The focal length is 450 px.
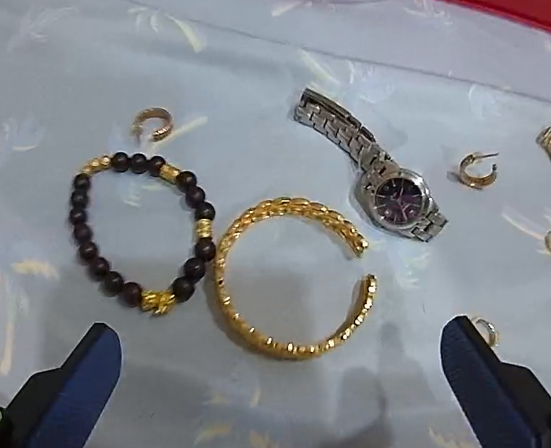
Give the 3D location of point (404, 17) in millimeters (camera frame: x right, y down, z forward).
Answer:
(81, -128, 249)

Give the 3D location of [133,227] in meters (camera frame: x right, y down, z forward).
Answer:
(-0.054, 0.002, 0.165)

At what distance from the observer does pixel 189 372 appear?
0.139m

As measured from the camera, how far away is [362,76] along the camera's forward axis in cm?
20.2

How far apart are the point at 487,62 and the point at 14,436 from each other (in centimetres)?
28.0

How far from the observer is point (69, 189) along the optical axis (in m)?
0.171

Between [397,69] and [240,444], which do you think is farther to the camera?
[397,69]

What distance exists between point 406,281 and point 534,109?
0.134 meters

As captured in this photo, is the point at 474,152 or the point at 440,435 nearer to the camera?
the point at 440,435

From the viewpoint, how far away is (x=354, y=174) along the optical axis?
0.606ft

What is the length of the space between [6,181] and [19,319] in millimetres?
65

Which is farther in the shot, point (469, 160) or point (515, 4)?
point (515, 4)

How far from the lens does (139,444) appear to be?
126mm

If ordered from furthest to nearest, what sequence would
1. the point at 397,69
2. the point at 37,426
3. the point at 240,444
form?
1. the point at 397,69
2. the point at 240,444
3. the point at 37,426

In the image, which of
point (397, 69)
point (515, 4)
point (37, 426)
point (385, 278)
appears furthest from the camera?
point (515, 4)

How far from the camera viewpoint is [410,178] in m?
0.161

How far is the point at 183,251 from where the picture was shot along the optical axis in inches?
6.36

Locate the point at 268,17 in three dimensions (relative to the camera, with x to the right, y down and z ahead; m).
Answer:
(-0.004, -0.116, 0.232)

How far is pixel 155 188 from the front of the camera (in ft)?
0.571

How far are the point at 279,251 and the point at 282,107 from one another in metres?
0.073

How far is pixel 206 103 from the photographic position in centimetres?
19.8

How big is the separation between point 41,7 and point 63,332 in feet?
0.692

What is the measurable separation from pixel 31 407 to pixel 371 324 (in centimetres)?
11.4
